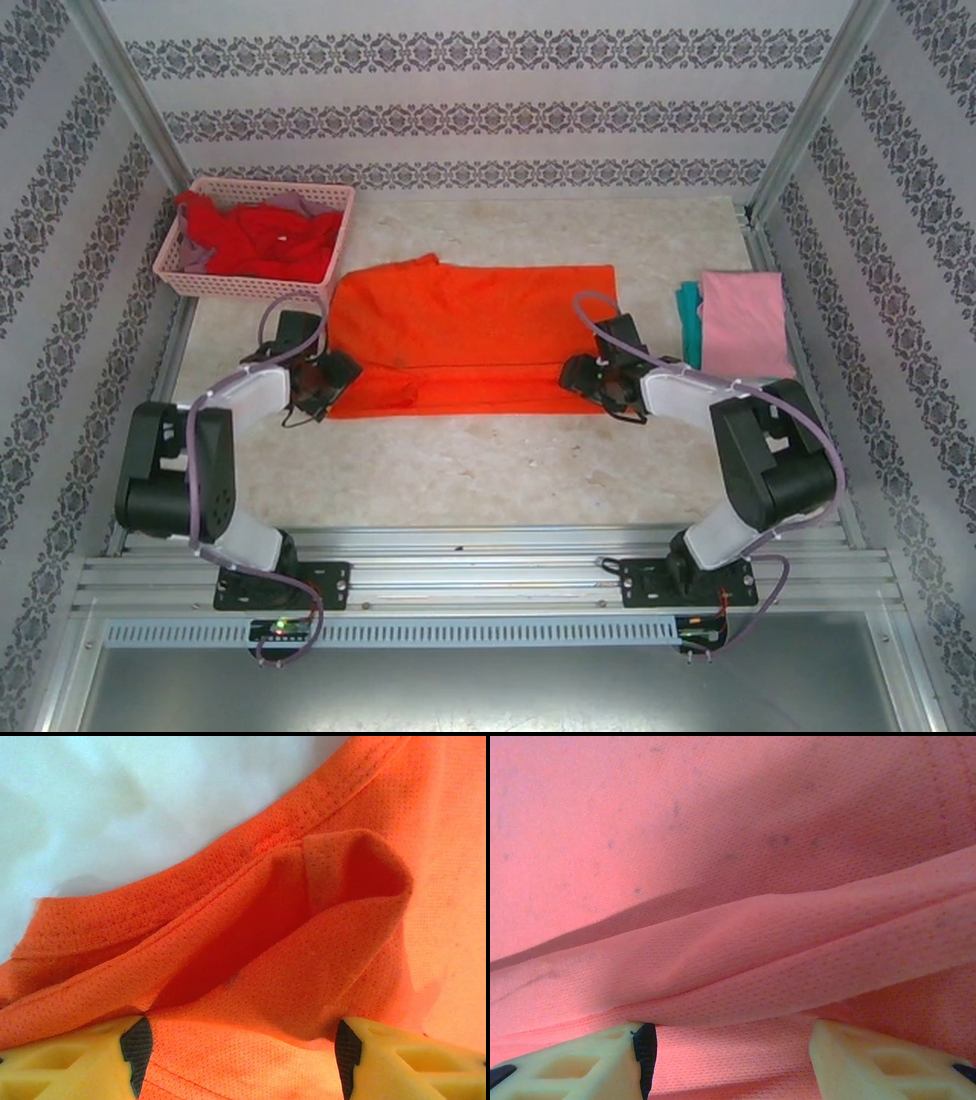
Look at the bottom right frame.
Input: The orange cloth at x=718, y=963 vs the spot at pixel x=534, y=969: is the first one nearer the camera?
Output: Yes
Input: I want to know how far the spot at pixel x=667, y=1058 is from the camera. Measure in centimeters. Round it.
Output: Approx. 11 cm
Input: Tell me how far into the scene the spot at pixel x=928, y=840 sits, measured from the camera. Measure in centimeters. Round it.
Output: Approx. 8 cm
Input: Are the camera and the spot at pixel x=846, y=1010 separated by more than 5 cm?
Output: Yes
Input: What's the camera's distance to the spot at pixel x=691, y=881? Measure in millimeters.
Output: Approx. 107 mm
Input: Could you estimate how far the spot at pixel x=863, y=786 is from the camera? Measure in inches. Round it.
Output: Approx. 4 in
